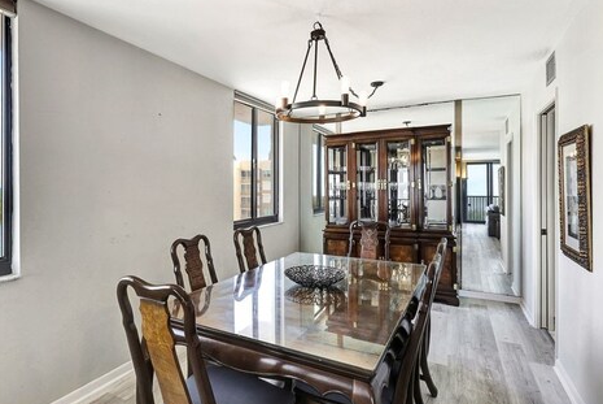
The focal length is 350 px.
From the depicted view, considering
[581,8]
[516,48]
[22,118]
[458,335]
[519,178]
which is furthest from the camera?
[519,178]

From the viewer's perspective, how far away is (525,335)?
354 cm

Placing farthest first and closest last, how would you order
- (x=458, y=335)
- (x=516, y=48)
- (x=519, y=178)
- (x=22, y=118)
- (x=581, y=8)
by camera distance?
(x=519, y=178) > (x=458, y=335) > (x=516, y=48) > (x=581, y=8) > (x=22, y=118)

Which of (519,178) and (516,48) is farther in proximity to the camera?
(519,178)

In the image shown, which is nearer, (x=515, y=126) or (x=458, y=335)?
(x=458, y=335)

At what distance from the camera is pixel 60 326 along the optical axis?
7.00ft

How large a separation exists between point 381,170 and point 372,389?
136 inches

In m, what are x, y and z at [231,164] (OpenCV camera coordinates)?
(-0.80, -0.43, 3.83)

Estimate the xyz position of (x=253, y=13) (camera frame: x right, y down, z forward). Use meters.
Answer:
(-0.32, -1.21, 2.16)

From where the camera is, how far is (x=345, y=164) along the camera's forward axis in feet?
15.7

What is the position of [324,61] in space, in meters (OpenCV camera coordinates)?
(0.19, -1.26, 3.09)

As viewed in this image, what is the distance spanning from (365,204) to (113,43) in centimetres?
345

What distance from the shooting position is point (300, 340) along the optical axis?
4.99 feet

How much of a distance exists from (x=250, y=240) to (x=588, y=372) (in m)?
2.30

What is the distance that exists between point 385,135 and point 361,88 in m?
0.78

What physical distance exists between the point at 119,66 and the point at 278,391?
242 centimetres

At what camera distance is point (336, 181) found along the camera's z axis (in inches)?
193

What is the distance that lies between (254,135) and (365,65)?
1.74 meters

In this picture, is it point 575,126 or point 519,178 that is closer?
point 575,126

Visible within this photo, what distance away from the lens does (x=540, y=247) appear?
3628 millimetres

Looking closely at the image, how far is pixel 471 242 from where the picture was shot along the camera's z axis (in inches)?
291

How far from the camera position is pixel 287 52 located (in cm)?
284

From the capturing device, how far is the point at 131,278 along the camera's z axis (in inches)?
45.9
